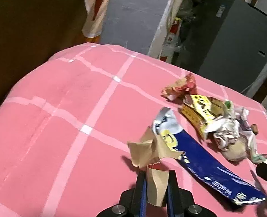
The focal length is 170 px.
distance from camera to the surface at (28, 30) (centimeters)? 17.7 cm
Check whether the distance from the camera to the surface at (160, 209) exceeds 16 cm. no
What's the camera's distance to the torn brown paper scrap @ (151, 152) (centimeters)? 12.8 cm
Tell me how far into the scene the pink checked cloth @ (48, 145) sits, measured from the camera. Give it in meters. 0.133 m
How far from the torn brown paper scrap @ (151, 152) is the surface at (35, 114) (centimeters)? 11.5 cm
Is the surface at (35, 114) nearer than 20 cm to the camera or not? yes
